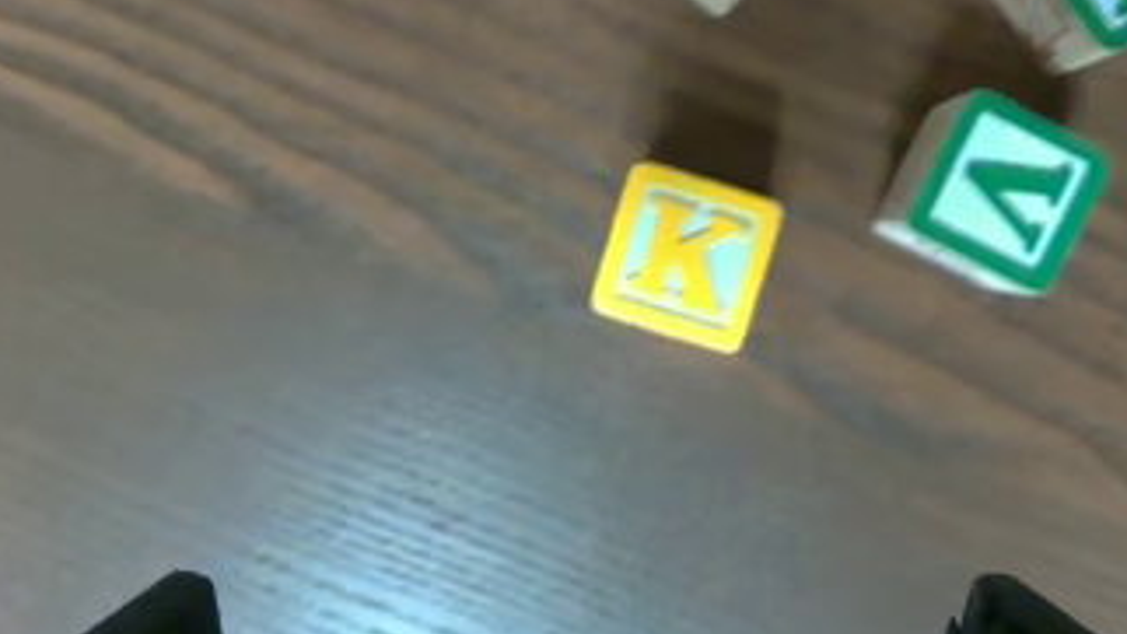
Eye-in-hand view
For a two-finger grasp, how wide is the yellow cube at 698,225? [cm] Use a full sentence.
To grasp the yellow cube at 698,225, the gripper must open about 3cm.
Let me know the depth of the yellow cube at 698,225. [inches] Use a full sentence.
In camera coordinates, the yellow cube at 698,225 has a depth of 9in.
